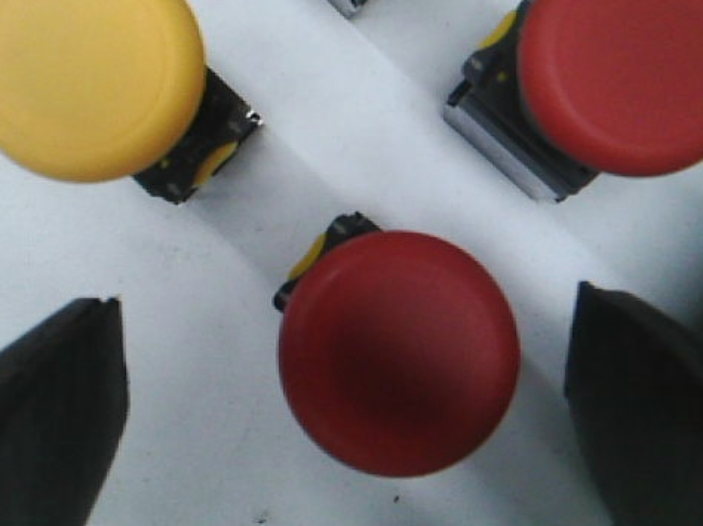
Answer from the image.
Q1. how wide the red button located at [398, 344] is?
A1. 3.8cm

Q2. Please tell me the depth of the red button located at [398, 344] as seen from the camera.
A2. 11.5cm

